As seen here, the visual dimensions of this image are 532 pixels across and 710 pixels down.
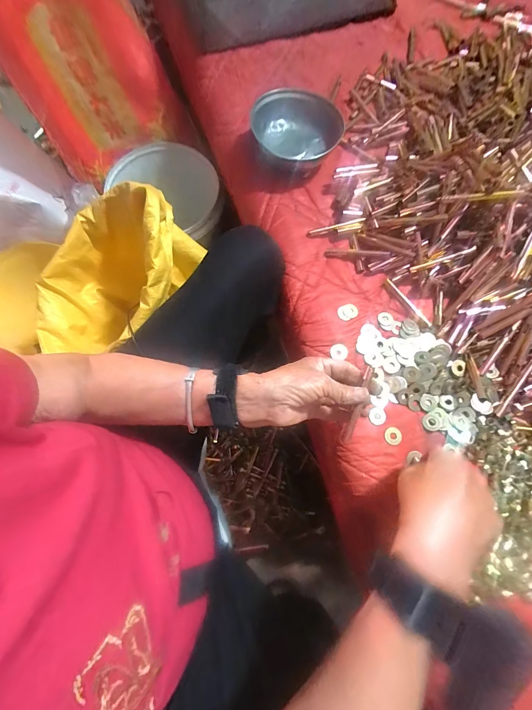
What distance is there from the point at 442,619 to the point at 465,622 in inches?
0.54

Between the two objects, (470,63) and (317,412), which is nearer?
(317,412)

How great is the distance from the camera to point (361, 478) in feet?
1.23

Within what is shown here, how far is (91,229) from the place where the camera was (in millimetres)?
554

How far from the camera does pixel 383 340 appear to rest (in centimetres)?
42.0

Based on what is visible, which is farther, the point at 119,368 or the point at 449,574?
the point at 119,368

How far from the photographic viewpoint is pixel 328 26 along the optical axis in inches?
22.95

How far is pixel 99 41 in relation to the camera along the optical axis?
0.64 m

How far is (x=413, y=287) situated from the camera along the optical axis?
445 millimetres

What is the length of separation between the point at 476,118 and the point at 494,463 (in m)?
0.55

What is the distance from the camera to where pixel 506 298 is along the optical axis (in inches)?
15.68

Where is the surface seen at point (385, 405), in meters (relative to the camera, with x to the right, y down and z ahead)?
(0.157, 0.067, 0.396)

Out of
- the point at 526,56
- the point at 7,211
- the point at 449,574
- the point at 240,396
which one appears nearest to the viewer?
the point at 449,574

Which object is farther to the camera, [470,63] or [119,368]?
[470,63]

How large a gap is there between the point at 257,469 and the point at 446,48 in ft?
3.10

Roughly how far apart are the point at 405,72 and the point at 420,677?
838mm

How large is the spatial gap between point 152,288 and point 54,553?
1.236ft

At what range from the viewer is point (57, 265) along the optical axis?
1.825ft

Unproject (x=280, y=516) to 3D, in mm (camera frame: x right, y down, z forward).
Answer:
(32, 371, 690)

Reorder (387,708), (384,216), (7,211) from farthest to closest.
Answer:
(7,211), (384,216), (387,708)

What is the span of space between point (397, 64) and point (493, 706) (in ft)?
2.79

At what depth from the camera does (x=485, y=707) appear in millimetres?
176

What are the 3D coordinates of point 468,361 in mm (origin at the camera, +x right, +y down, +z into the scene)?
(268, 9, 397)
